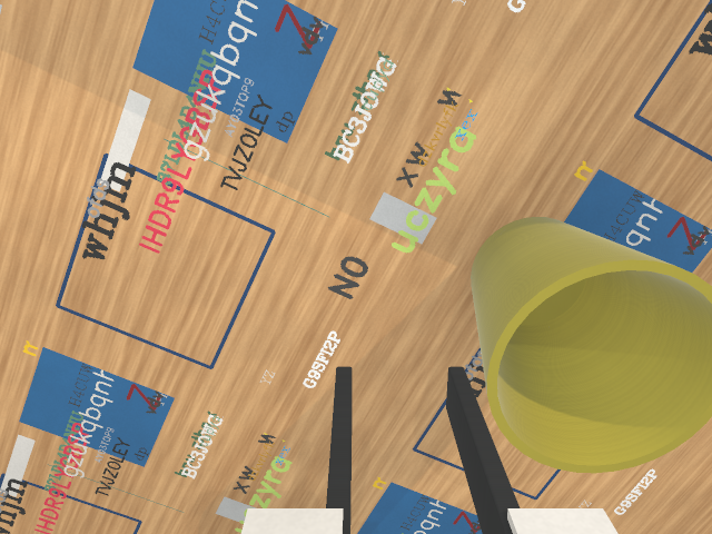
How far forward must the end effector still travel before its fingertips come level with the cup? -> 8.0 cm more.
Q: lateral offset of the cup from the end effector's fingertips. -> About 8.1 cm to the right.
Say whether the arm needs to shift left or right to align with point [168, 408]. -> I'm going with left.
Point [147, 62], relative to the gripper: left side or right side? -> Confirmed: left.
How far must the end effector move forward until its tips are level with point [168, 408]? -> 11.1 cm.
